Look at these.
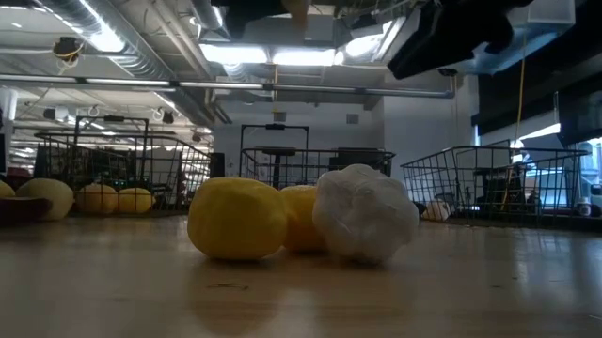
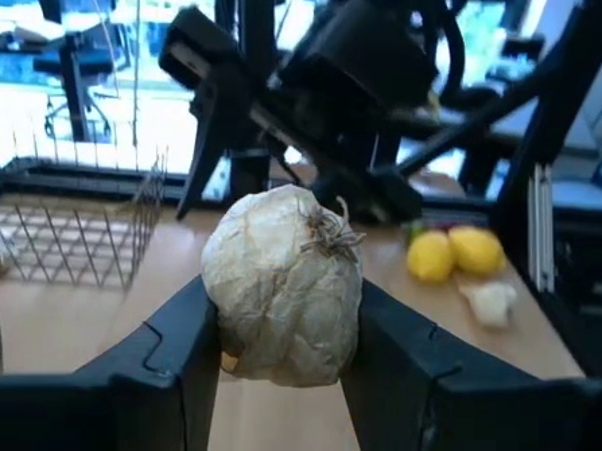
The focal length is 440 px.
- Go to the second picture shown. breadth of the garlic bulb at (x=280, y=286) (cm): 3
